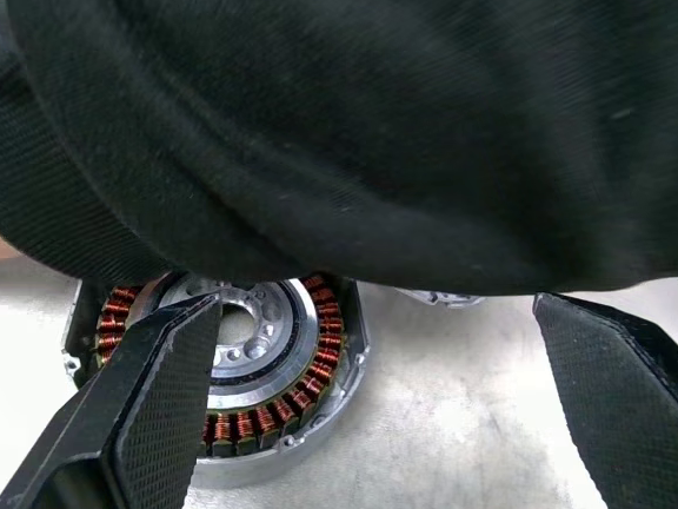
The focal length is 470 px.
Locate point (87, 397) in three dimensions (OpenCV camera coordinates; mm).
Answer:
(-32, 19, 58)

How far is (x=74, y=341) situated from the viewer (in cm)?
10.1

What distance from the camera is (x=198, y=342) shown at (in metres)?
0.08

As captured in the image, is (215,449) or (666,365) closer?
(666,365)

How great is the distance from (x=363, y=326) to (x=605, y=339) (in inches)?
2.30

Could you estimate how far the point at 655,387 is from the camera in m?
0.06

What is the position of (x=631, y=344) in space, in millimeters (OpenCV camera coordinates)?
(44, 14, 70)

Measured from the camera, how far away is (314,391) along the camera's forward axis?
0.11m

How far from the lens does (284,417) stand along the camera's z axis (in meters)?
0.10

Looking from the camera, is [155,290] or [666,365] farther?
[155,290]

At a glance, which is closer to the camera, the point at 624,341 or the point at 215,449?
the point at 624,341

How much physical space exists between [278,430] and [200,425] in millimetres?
23

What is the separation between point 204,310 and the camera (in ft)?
0.28

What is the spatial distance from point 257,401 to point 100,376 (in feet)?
0.15

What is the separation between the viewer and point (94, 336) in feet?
0.35

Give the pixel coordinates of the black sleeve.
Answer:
(340, 130)

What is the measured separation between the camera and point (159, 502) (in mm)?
62

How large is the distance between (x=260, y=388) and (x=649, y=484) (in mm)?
73
